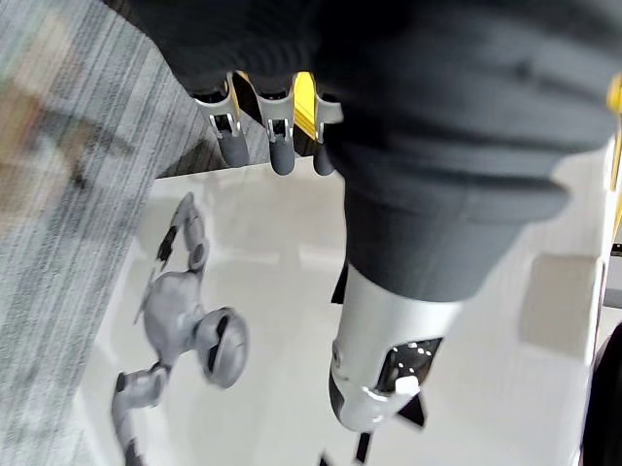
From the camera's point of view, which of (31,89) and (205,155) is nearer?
(31,89)

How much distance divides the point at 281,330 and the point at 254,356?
0.03 m

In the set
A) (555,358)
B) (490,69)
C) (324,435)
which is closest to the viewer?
(490,69)

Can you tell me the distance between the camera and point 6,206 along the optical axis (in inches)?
16.83

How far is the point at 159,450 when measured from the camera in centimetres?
27.1

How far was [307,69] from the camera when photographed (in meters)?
0.07

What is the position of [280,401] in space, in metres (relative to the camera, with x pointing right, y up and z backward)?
(-0.028, -0.110, -0.202)

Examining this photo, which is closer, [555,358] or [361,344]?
[361,344]

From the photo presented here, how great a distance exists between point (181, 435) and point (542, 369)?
0.28 meters

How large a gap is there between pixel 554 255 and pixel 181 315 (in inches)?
12.83

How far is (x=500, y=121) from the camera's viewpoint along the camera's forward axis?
0.170ft

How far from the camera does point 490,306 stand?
0.14 meters

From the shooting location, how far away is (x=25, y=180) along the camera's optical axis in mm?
440

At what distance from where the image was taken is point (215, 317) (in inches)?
10.94

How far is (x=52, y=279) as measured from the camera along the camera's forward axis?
474mm

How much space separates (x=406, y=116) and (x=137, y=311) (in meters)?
0.46

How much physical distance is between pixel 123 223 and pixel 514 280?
60.3 cm

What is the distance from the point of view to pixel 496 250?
0.214ft

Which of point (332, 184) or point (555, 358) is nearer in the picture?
point (555, 358)

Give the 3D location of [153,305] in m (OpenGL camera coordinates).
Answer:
(-0.213, -0.081, -0.374)

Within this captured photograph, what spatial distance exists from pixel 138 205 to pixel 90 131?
0.14 metres

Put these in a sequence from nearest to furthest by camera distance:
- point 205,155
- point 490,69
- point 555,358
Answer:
point 490,69 → point 555,358 → point 205,155

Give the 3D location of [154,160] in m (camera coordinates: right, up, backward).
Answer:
(-0.321, 0.156, -0.566)
